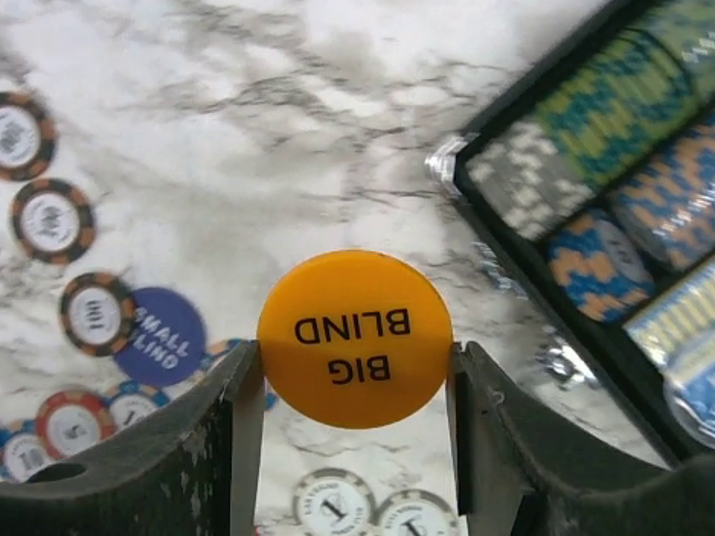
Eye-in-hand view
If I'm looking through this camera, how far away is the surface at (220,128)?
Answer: Looks like 26.8 centimetres.
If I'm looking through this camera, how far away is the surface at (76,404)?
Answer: Looks like 29.5 centimetres.
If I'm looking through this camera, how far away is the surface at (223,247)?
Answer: Looks like 27.6 centimetres.
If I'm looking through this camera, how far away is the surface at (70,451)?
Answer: Looks like 29.9 centimetres.
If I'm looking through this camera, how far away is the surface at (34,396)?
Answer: Looks like 30.0 centimetres.
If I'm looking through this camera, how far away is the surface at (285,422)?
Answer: Looks like 28.5 centimetres.
